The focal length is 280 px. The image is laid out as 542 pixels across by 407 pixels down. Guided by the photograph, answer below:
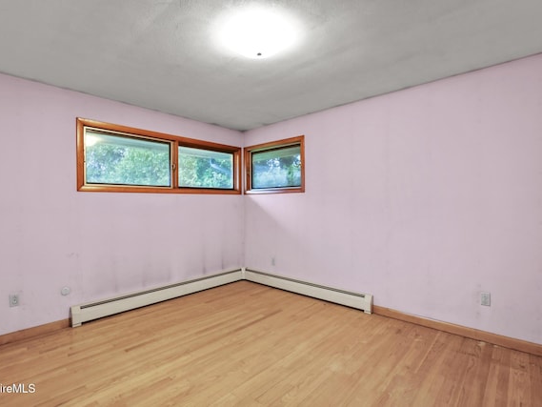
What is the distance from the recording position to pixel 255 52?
7.49ft

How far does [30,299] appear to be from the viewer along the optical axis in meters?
2.73

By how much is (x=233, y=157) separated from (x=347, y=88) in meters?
2.38

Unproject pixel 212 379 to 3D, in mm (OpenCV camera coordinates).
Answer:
(-426, 1288, 2044)

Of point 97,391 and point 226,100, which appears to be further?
point 226,100

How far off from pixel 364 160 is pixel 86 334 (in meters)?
3.55

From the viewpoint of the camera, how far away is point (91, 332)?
281 centimetres

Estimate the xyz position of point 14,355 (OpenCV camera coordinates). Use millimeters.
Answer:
(-2211, 1305, 2389)

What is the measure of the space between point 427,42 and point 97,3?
2.31m

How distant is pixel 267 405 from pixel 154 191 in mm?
2863

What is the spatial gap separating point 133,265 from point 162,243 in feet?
1.47

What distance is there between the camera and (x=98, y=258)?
321 centimetres

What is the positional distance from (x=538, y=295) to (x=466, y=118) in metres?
1.67

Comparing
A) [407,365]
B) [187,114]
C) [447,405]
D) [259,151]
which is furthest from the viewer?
[259,151]

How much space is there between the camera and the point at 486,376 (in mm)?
2083

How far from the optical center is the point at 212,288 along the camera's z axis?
14.0 ft

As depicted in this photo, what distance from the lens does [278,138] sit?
4.35 meters

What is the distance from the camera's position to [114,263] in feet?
11.0

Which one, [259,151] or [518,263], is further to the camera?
[259,151]

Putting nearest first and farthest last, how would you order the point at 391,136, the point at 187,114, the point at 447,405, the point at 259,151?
1. the point at 447,405
2. the point at 391,136
3. the point at 187,114
4. the point at 259,151

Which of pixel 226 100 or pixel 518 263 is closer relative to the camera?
pixel 518 263

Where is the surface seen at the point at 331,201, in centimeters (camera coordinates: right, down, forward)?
(80, -3, 372)

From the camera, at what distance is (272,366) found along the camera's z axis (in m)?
2.22
